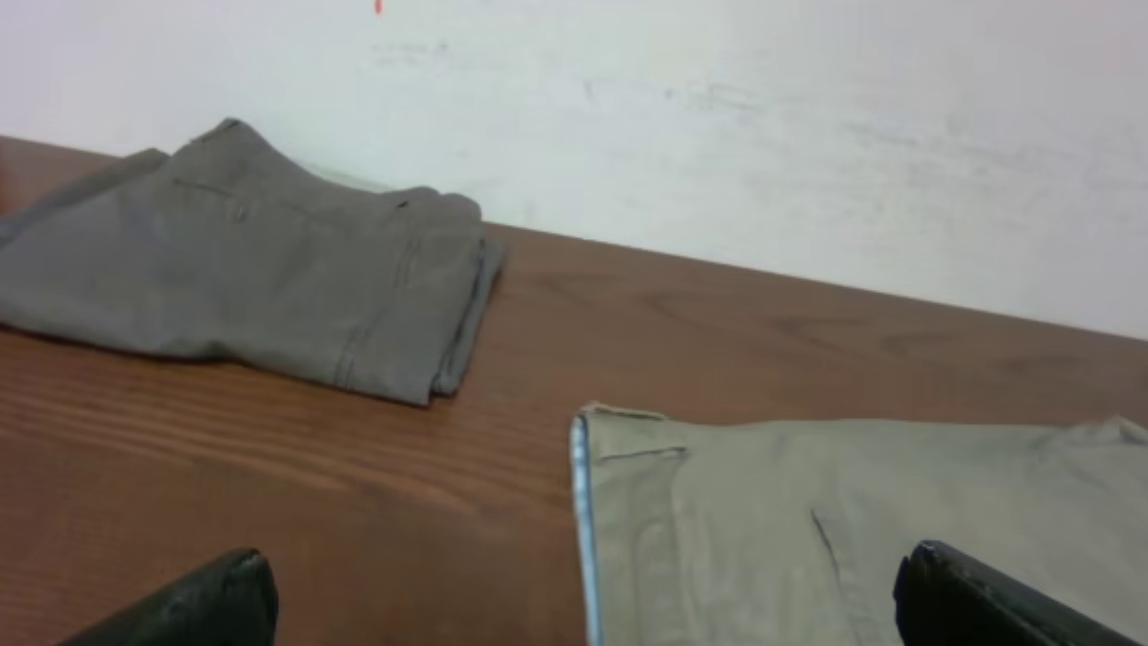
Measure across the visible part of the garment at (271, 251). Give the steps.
Actual size ≈ 30.8 cm
Opposite edges: (26, 207), (487, 291)
Size in the image = √((487 − 26)² + (291 − 207)²) = 469 px
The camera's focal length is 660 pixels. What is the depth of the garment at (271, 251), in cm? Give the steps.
Depth = focal length × actual size / size in the image = 660 × 30.8 / 469 = 43.3 cm
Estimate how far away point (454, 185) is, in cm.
59.3
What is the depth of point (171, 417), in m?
0.34
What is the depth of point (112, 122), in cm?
58.5
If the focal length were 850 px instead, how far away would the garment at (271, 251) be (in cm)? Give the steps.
Depth = focal length × actual size / size in the image = 850 × 30.8 / 469 = 55.8 cm
